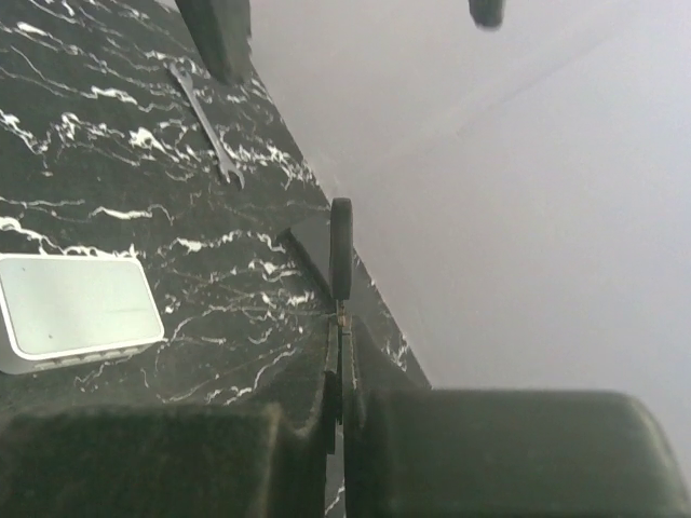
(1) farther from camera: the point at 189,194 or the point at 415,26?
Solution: The point at 415,26
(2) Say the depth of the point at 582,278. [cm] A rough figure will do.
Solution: About 64 cm
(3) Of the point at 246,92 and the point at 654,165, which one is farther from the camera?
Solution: The point at 246,92
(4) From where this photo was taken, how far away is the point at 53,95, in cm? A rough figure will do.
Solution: About 41 cm
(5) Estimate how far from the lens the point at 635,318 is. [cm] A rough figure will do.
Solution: About 62 cm
